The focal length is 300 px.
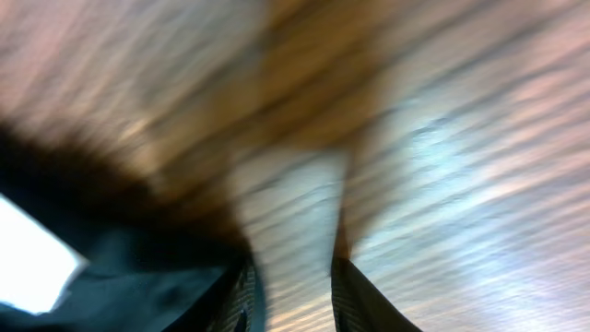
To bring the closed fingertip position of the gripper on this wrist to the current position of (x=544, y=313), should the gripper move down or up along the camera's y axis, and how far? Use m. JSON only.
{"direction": "down", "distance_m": 0.017}

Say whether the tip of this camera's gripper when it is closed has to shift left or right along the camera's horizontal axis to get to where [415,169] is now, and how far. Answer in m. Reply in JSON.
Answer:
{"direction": "right", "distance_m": 0.031}

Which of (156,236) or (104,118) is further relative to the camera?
(156,236)

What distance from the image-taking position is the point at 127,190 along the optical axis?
0.266 feet

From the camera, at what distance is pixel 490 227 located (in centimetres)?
8.3

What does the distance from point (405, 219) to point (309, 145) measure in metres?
0.036

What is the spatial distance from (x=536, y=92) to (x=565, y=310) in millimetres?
89

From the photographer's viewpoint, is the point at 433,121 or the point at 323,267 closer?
the point at 433,121

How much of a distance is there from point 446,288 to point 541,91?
0.068 metres

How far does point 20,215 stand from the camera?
0.074 metres

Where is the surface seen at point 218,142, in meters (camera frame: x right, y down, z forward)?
(-0.018, -0.005, 0.072)

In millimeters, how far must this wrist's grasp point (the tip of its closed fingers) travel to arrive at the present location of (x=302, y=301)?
18

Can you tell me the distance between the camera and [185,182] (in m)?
0.079

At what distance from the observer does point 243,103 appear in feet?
0.216

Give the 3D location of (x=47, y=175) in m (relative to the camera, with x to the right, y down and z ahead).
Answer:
(-0.066, 0.003, 0.079)

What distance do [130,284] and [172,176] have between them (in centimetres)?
4.3

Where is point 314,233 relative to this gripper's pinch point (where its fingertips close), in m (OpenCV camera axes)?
(0.007, -0.015, -0.008)

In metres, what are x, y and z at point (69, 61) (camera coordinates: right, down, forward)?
(-0.047, -0.022, 0.062)

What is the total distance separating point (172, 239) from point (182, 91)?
1.89 inches

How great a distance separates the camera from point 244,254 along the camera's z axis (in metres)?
0.093

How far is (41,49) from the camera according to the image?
0.061m

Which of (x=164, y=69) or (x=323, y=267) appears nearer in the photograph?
(x=164, y=69)

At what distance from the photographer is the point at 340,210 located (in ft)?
0.269

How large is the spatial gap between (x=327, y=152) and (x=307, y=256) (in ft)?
0.125

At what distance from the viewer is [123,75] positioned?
0.208 feet
